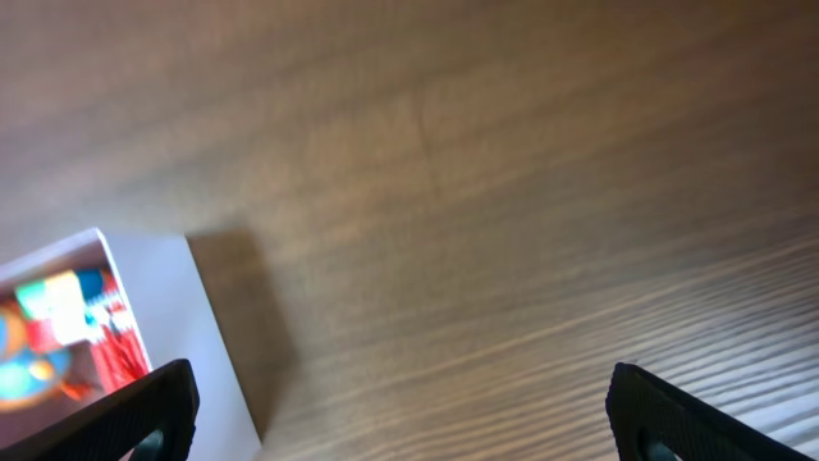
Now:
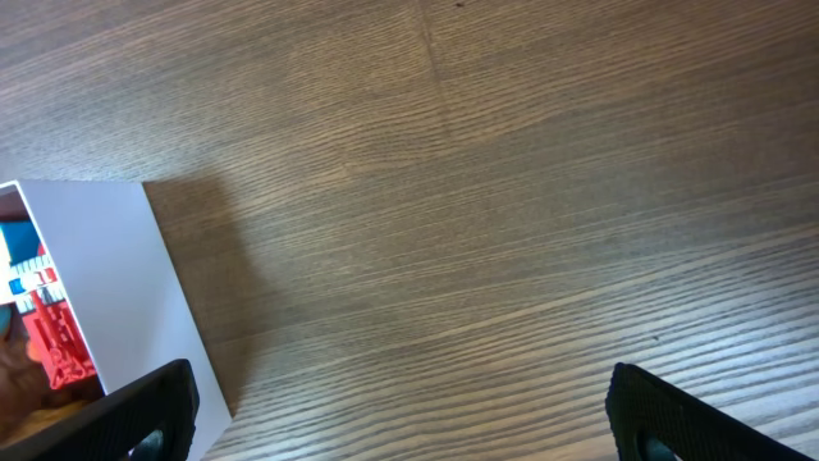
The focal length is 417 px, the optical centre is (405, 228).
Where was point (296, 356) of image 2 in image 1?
[315, 390]
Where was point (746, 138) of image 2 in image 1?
[688, 185]
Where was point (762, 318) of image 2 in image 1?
[727, 339]
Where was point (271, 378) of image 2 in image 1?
[293, 412]
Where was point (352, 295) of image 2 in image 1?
[363, 332]
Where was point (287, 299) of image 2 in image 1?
[307, 338]
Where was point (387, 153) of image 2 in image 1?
[389, 210]
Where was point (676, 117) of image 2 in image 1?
[627, 170]
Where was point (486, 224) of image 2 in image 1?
[476, 266]
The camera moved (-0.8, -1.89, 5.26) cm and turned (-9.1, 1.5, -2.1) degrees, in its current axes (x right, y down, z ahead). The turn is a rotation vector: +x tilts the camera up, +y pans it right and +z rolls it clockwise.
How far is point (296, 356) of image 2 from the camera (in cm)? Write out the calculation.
Same point in image 1: (315, 390)
Lens distortion: small
With the camera's turn undone = (315, 390) rotated by (9.1, -1.5, 2.1) degrees = (303, 315)
Disparity in y = 315 − 356 = -41 px
Pixels from centre = 315 − 228 = 87 px
Depth = (focal length × move down − pixels from centre × move ahead) / disparity = (417 × (-1.89) − 87 × 5.26) / (-41) = (-788.13 − 457.62) / (-41) = -1245.75 / (-41) = 30.4 cm
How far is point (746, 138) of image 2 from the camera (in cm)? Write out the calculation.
Same point in image 1: (688, 185)
Lens distortion: small
With the camera's turn undone = (688, 185) rotated by (9.1, -1.5, 2.1) degrees = (682, 128)
Disparity in x = 682 − 746 = -64 px
Pixels from centre = 682 − 405 = 277 px
Depth = (focal length × move right − pixels from centre × move ahead) / disparity = (417 × (-0.8) − 277 × 5.26) / (-64) = (-333.6 − 1457.02) / (-64) = -1790.62 / (-64) = 28.0 cm
